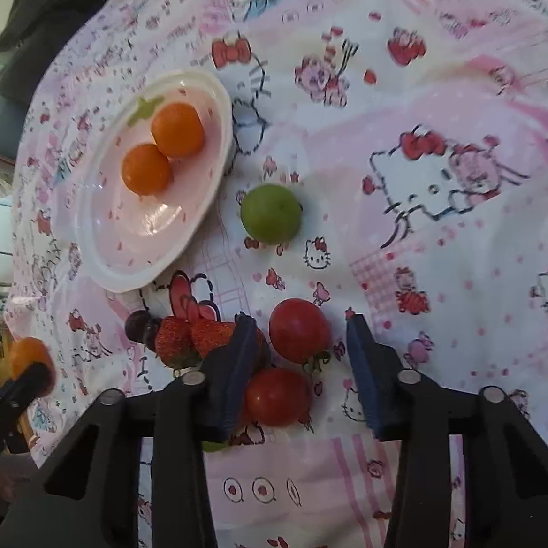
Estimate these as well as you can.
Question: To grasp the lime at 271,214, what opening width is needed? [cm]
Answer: Something like 3.4cm.

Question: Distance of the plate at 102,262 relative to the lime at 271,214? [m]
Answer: My estimate is 0.174m.

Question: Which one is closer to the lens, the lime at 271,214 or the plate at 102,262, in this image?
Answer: Going with the lime.

